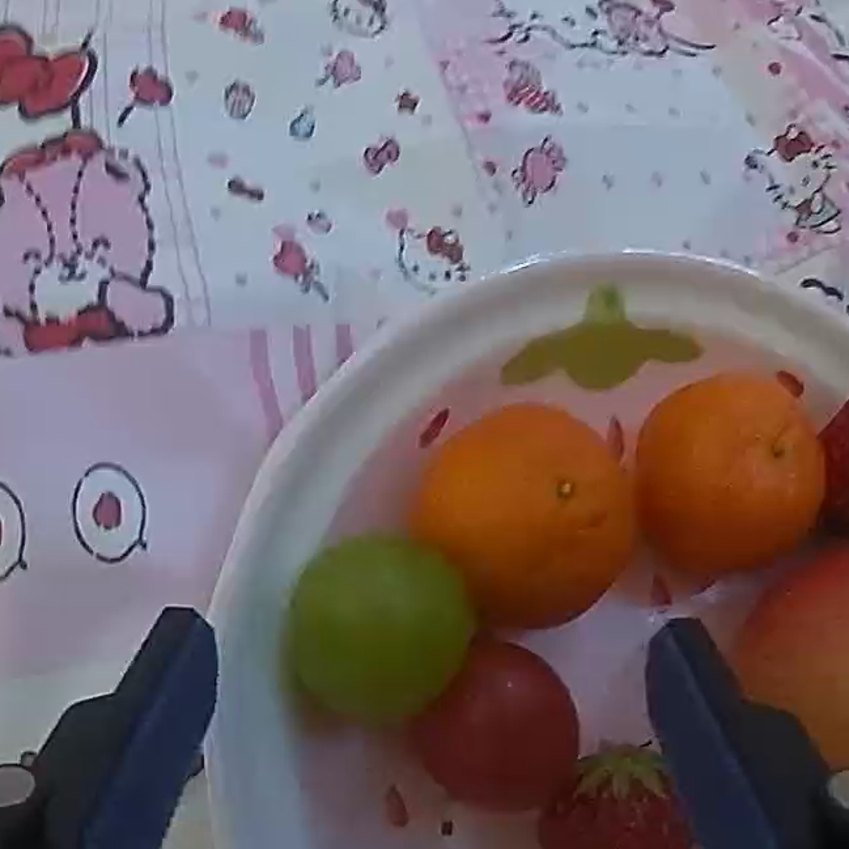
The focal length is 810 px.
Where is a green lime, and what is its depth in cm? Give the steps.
Position in the image: (383, 619)
Opposite edges: (292, 597), (463, 661)
Size in pixels = sqrt((463 - 292)^2 + (661 - 597)^2) = 183 px
True size ≈ 3.1 cm
Distance from the camera = focal length * true size / size in pixels = 810 * 3.1 / 183 = 13.7 cm
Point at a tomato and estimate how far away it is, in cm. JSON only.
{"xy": [492, 737], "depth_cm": 13.6}
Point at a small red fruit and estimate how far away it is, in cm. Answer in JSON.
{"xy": [616, 831], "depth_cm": 13.3}
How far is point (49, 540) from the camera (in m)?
0.14
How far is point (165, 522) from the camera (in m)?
0.14
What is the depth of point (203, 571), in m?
0.14
